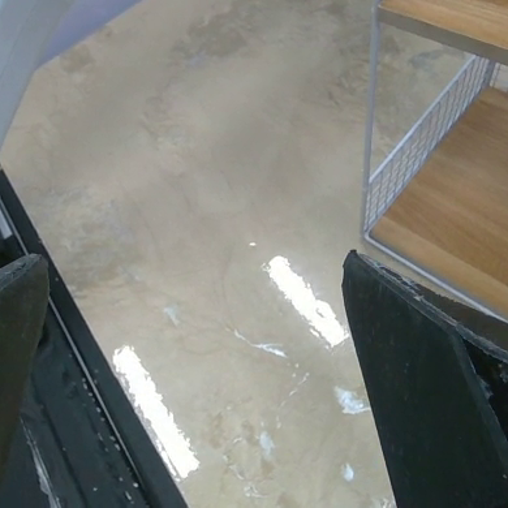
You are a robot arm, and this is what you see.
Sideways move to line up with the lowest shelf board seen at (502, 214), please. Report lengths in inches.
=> 9.6 in to the right
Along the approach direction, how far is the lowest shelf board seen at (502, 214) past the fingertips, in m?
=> Around 0.172 m
